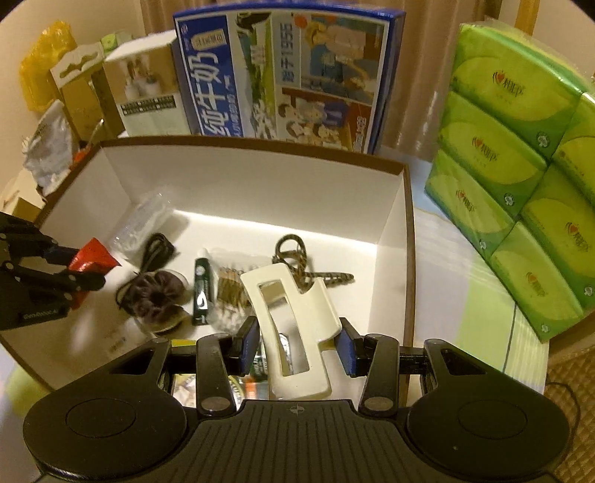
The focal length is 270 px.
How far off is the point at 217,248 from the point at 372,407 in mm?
266

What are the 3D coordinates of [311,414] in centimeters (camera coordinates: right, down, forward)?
(0.3, 3.5, 5.4)

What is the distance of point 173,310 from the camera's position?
235 millimetres

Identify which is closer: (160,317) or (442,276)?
(160,317)

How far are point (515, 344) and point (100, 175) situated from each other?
1.766 feet

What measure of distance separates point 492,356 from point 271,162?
1.002ft

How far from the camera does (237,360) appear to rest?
0.09m

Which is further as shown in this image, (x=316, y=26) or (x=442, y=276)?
(x=442, y=276)

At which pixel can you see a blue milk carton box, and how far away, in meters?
(286, 74), 0.270 meters

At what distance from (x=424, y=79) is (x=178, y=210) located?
1.312 feet

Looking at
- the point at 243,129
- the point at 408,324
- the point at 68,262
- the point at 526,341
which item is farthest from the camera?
the point at 243,129

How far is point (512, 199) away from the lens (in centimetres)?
21.7

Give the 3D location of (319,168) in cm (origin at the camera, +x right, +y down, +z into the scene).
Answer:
(2.1, -7.7, 23.5)

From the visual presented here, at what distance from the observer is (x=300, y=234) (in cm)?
31.3

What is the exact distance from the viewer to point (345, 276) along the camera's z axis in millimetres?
273

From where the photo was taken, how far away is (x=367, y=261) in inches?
11.61

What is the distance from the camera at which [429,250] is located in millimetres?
303

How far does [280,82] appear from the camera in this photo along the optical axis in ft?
0.93
